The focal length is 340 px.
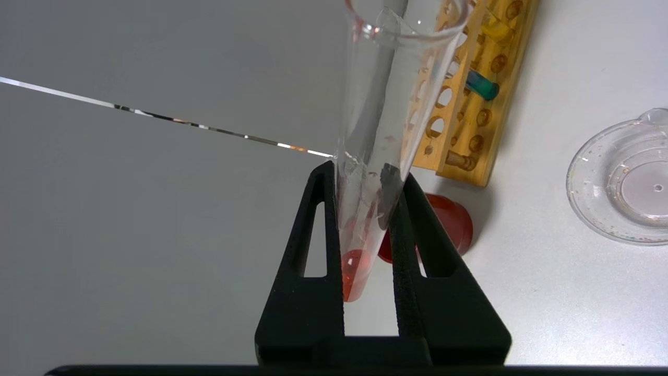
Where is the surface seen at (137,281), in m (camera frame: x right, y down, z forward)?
(-0.246, 0.122, 0.425)

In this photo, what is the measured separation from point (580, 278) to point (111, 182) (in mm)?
489

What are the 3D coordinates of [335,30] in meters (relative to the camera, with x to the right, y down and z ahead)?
(0.007, -0.221, 0.479)

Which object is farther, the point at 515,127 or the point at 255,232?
the point at 255,232

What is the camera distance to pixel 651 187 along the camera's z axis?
25.6 cm

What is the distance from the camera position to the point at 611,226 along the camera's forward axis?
0.871 feet

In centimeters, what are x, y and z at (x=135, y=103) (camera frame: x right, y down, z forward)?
(-22.4, -9.4, 38.4)

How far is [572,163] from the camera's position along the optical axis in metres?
0.267

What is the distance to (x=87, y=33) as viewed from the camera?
34.8 cm

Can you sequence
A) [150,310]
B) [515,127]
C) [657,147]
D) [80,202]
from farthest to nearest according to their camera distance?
[150,310]
[80,202]
[515,127]
[657,147]

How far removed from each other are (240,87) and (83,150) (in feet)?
0.632

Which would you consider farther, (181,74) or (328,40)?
(328,40)

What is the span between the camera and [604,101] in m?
0.289

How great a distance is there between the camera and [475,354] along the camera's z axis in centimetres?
6.5

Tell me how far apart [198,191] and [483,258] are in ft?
1.162

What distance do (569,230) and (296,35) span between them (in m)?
0.388

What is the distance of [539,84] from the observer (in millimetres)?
337

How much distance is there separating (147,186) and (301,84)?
0.242 metres

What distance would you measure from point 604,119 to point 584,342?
190mm

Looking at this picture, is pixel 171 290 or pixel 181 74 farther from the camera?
pixel 171 290

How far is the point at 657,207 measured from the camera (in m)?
0.251

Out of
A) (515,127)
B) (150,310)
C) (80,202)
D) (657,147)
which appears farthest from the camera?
(150,310)

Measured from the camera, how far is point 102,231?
0.396 m
